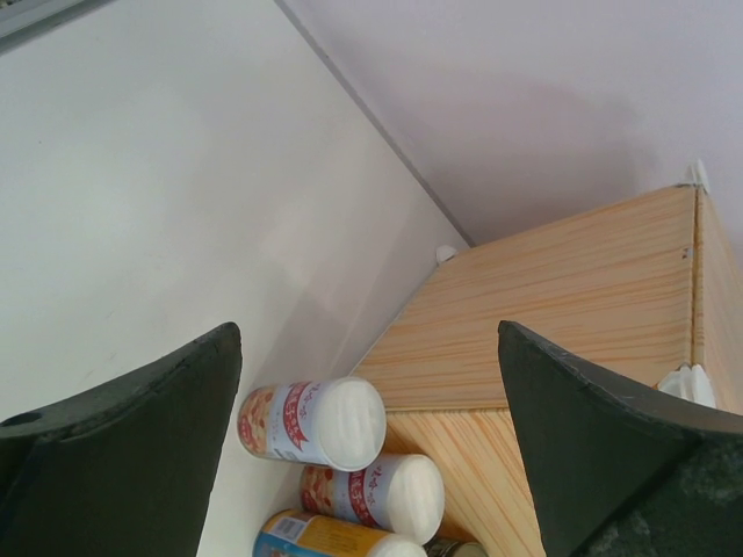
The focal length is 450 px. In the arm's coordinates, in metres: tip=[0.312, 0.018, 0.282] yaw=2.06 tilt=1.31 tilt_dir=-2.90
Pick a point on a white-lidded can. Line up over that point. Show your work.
White-lidded can: at (320, 422)
Going straight down, the gripper lands at: (128, 394)
Gap right in the image ~ 0.097 m
Gap up in the image ~ -0.021 m
Image right, in the arm's axes = (cos(yaw), sin(yaw)) = (cos(2.06), sin(2.06)) = (-0.470, 0.883)
Image up, in the arm's axes = (-sin(yaw), cos(yaw)) = (-0.883, -0.470)
Move = gap right * image right + gap up * image up = 0.097 * (-0.470, 0.883) + (-0.021) * (-0.883, -0.470) = (-0.027, 0.096) m
Target = tip + move = (0.312, 0.018) + (-0.027, 0.096) = (0.285, 0.114) m
Length of the move = sqrt((-0.027)**2 + 0.096**2) = 0.100 m
Lined up before moving (within 0.02 m)? 0.100 >= 0.02, so no
